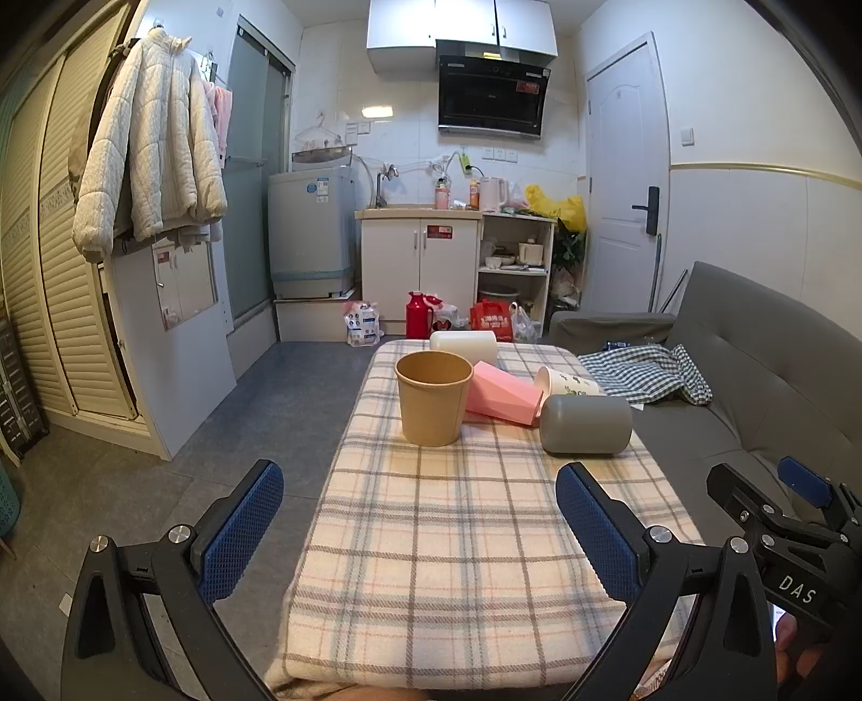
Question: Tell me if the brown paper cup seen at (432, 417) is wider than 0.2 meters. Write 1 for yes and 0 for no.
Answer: 0

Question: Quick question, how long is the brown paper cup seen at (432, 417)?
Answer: The true length of the brown paper cup seen at (432, 417), not its pixel size, is 11.6 centimeters.

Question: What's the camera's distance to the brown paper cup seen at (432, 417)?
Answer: From where the picture was taken, the brown paper cup seen at (432, 417) is about 35.8 centimeters away.

